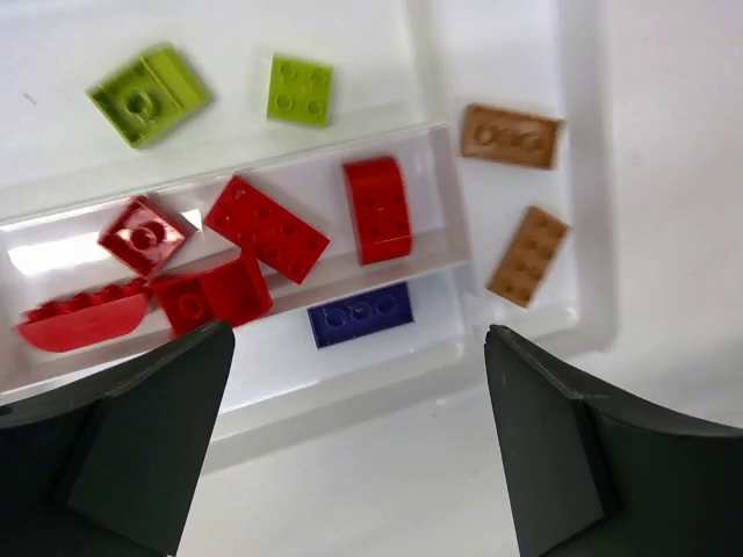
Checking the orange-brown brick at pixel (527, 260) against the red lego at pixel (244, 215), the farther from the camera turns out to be the orange-brown brick.
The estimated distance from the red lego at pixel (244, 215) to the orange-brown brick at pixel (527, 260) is 0.18 meters.
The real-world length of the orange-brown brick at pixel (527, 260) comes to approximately 0.06 meters.
